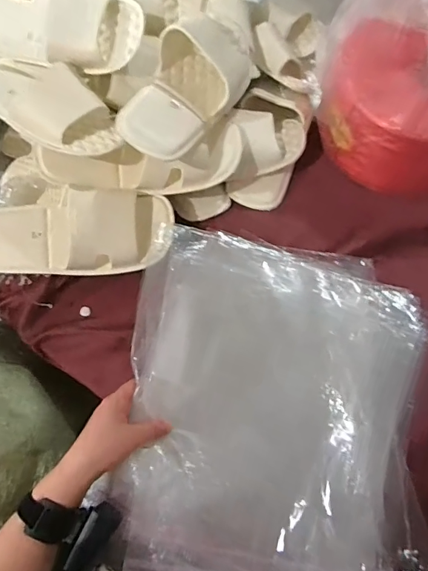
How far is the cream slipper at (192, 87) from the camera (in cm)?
55.3
